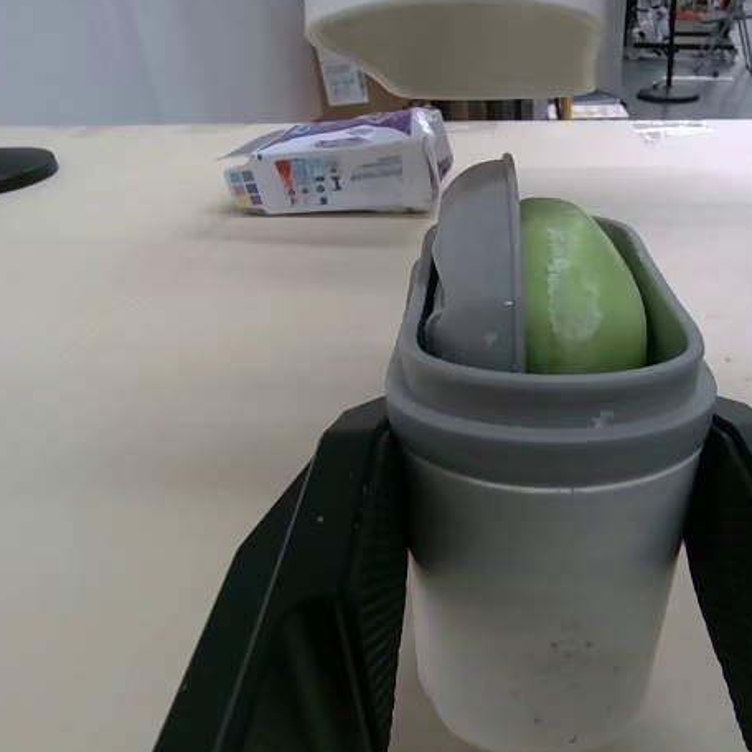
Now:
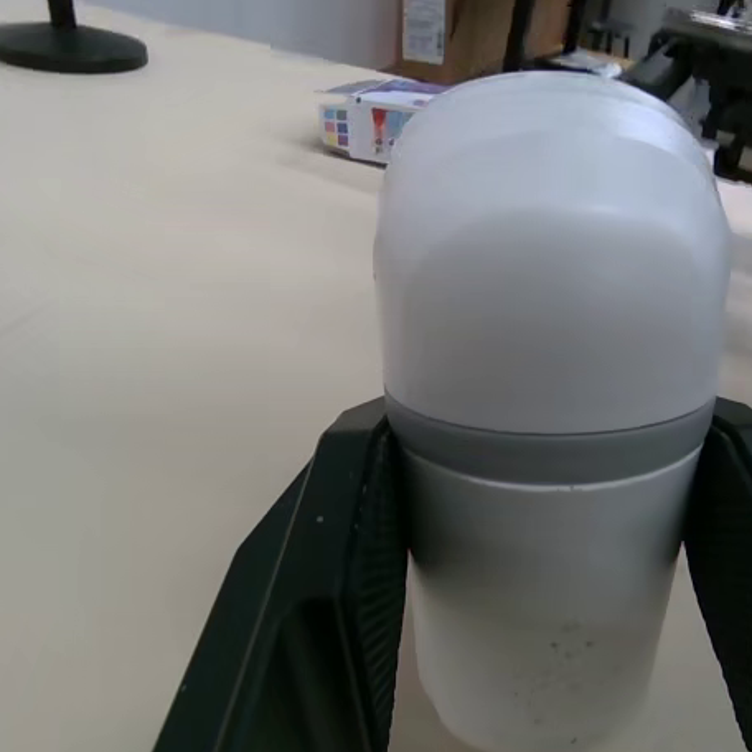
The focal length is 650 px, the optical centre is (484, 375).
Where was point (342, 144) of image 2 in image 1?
[256, 203]
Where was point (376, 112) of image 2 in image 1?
[280, 165]
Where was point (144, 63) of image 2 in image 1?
[53, 171]
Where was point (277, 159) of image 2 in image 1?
[194, 233]
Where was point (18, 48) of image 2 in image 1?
out of view
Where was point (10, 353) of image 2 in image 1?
out of view
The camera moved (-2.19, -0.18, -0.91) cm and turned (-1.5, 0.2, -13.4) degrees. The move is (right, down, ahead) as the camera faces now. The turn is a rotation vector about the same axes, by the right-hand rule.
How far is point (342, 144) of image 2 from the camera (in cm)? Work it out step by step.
Match in image 1: (256, 203)
Lens distortion: small
With the camera's turn undone = (256, 203) rotated by (1.5, -0.2, 13.4) degrees = (300, 136)
Shift in x = 300 - 342 = -42 px
Pixels from centre = 300 - 484 = -184 px
Depth = (focal length × move right - pixels from centre × move ahead) / shift = (650 × (-2.19) - (-184) × (-0.91)) / (-42) = (-1423.5 - 167.44) / (-42) = -1590.94 / (-42) = 37.9 cm
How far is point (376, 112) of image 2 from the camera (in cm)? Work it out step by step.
Match in image 1: (280, 165)
Lens distortion: small
With the camera's turn undone = (280, 165) rotated by (1.5, -0.2, 13.4) degrees = (332, 104)
Shift in x = 332 - 376 = -44 px
Pixels from centre = 332 - 484 = -152 px
Depth = (focal length × move right - pixels from centre × move ahead) / shift = (650 × (-2.19) - (-152) × (-0.91)) / (-44) = (-1423.5 - 138.32) / (-44) = -1561.82 / (-44) = 35.5 cm
